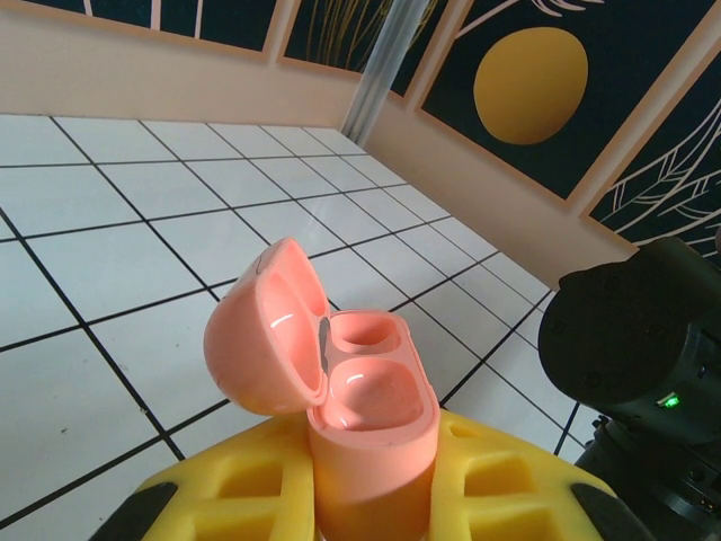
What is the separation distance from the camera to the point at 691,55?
0.588m

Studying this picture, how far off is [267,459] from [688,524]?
0.212m

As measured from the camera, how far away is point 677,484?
0.629ft

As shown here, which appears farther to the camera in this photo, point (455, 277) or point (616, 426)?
point (455, 277)

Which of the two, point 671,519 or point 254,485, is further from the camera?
point 671,519

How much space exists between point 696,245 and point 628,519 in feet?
2.387

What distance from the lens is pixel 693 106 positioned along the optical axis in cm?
59.6

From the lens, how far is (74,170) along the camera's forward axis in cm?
42.7

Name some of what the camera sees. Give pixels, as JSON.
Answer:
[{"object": "pink charging case", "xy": [371, 423]}]

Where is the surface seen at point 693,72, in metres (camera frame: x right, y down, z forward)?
(0.448, -0.268, 0.590)

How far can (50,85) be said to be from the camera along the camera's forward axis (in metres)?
0.466

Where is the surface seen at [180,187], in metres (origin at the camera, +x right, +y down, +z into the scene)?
(-0.193, -0.093, 0.482)

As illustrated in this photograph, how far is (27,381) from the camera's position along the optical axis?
257 mm

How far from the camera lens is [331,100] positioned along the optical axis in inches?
32.13

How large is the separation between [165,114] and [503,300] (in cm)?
51.2

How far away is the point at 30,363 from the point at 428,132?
721 mm

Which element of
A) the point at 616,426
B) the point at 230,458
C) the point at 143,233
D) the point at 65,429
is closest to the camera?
the point at 230,458

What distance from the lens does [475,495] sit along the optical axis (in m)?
0.069
